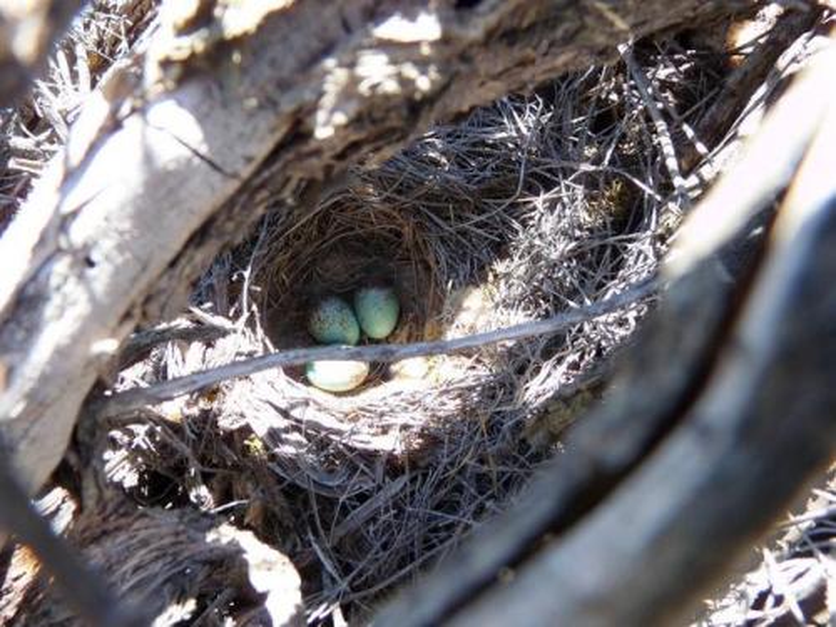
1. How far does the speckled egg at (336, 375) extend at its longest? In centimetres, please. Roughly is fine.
3 centimetres
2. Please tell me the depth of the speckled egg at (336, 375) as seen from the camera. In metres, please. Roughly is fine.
0.63 metres
